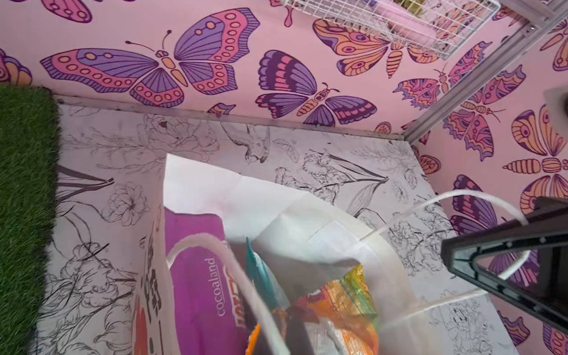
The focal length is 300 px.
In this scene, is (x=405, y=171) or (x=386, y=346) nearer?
(x=386, y=346)

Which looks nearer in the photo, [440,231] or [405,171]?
[440,231]

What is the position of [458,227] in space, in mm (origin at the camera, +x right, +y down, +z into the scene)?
(482, 127, 843)

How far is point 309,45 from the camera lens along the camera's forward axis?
0.550 metres

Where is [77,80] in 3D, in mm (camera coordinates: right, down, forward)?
(-336, -148, 488)

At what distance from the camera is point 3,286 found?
1.120 ft

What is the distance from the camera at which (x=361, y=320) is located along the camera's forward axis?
24.5 cm

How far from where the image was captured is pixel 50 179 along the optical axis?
16.29 inches

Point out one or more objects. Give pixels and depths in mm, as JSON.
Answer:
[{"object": "orange packet", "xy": [349, 345], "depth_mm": 222}, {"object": "purple packet", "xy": [194, 283], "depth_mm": 227}]

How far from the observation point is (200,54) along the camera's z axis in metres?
0.507

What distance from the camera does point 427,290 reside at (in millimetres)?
638

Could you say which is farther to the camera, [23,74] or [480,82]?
[480,82]

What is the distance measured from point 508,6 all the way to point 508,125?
281 millimetres

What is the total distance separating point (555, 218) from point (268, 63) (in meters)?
0.484

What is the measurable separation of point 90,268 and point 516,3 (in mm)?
838

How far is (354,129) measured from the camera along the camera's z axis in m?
0.821

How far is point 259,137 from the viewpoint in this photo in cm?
63.9

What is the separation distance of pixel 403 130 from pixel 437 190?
0.192 metres
